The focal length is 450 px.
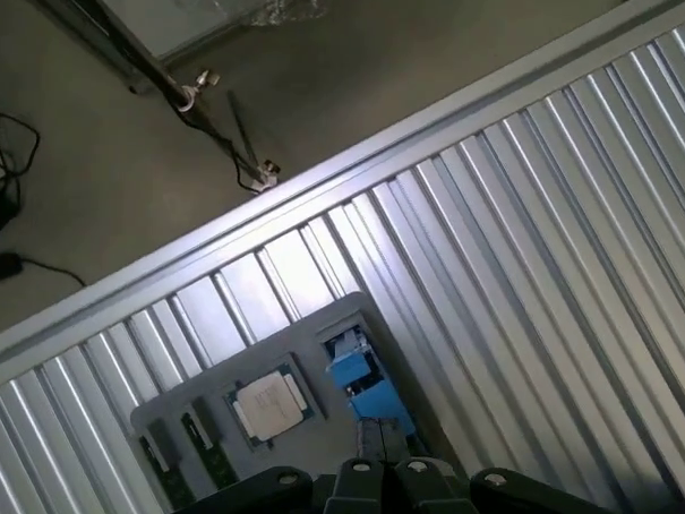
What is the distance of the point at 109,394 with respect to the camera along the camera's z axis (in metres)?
0.35

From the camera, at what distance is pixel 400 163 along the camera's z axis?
35.5 cm

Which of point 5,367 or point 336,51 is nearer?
point 5,367

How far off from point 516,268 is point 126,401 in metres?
0.32

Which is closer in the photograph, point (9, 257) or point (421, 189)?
point (421, 189)

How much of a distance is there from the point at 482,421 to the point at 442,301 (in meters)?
0.10

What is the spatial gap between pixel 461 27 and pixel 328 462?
123.2cm

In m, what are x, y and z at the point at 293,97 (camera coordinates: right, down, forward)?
(-0.132, -0.431, 1.206)

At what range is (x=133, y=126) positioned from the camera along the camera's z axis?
1216mm

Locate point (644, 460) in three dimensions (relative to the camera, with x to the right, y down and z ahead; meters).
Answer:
(0.235, 0.158, 0.341)

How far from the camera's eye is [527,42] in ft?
3.99

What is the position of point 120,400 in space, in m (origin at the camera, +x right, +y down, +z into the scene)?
(-0.174, 0.113, 0.347)

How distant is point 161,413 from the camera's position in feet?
1.10

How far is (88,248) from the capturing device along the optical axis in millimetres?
1197

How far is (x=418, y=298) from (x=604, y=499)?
212 millimetres

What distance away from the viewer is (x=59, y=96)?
48.15 inches

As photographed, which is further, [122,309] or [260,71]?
[260,71]

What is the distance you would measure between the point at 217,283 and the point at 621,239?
0.32 meters

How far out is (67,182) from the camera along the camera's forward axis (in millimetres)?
1206

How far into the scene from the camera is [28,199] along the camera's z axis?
120.1 centimetres

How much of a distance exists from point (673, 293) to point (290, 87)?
1068mm
